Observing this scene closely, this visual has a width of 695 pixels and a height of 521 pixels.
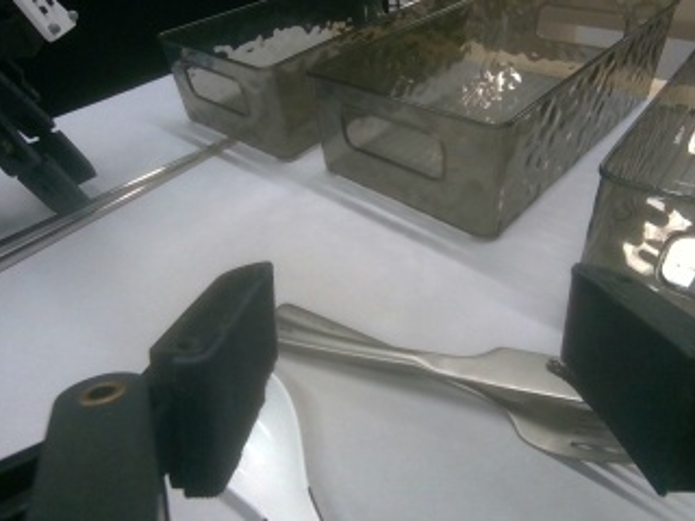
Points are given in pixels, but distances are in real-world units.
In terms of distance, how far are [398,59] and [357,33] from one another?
0.039 metres

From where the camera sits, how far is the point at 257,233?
1.049 feet

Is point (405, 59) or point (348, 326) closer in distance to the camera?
point (348, 326)

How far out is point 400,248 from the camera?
0.952 feet

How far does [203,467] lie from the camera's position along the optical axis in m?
0.070

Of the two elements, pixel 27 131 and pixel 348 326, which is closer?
pixel 348 326

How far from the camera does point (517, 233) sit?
11.27 inches

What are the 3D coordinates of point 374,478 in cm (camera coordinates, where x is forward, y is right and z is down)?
(18.9, 1.1, 8.8)

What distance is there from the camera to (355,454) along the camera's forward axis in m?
0.198

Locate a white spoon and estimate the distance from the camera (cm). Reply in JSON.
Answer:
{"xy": [272, 433], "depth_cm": 20.9}

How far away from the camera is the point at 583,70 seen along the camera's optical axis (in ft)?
0.894

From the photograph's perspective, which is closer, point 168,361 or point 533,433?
point 168,361

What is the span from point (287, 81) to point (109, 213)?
0.164m

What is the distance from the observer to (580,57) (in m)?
0.427

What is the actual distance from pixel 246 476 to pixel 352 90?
0.219 m

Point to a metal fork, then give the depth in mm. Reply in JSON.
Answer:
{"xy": [439, 367], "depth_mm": 214}

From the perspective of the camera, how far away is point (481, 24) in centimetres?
43.3

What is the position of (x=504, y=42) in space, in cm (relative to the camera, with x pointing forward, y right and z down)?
(46.4, 15.9, -22.0)

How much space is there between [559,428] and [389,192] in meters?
0.186
